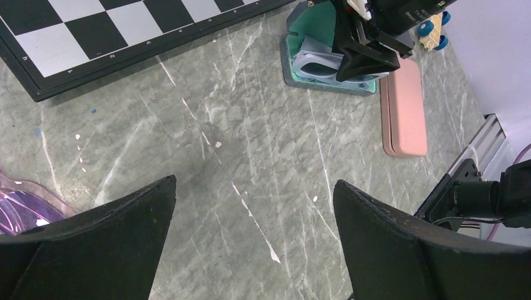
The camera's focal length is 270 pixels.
Q1. How far off are the gripper fingertips from the chessboard at (x=72, y=40)? Roughly is fine.
A1. My estimate: 21 centimetres.

Q2. Lateral offset, tool tip to the pink case at (x=401, y=85)? Roughly is fine.
A2. 22 centimetres right to line up with the pink case at (x=401, y=85).

Q3. Distance from the jaw tips to the pink case at (x=401, y=85) along the approach axis? Roughly is fine.
A3. Close to 27 centimetres.

